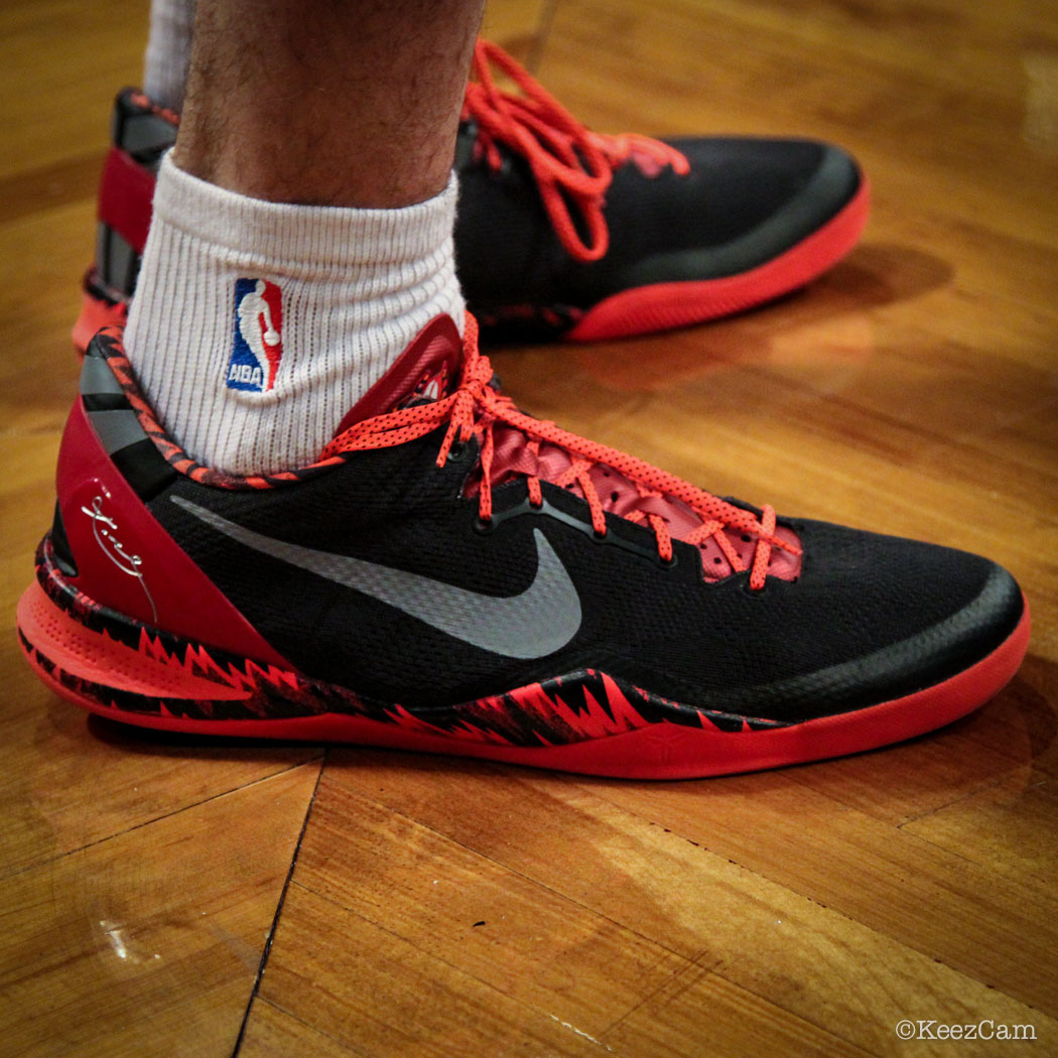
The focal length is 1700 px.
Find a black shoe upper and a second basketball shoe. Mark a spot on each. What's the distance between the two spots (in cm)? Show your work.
Black shoe upper: at (614, 577), depth ≈ 56.3 cm
Second basketball shoe: at (492, 590), depth ≈ 55.3 cm
Offset across the image ≈ 4.0 cm
Depth offset = 56.3 - 55.3 = 1.0 cm
Straight-line distance = √(offset across the image² + depth offset²) = √(4.0² + 1.0²) = 4.1 cm
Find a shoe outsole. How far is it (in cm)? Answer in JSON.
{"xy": [596, 752], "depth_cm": 56.5}
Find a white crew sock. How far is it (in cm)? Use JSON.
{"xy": [277, 313], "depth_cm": 51.9}
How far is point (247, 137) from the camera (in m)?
0.501
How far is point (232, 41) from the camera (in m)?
0.495
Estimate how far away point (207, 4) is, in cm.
49.9
